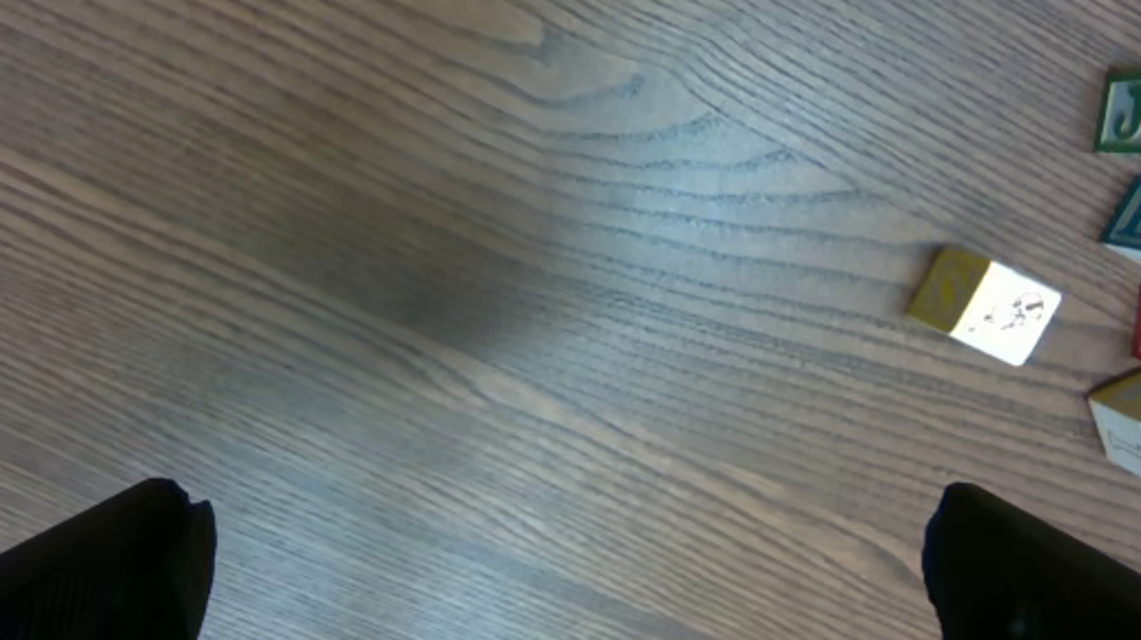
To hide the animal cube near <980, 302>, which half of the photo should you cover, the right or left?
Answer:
right
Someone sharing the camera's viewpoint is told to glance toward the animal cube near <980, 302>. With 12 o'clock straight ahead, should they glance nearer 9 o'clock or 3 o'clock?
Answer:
3 o'clock
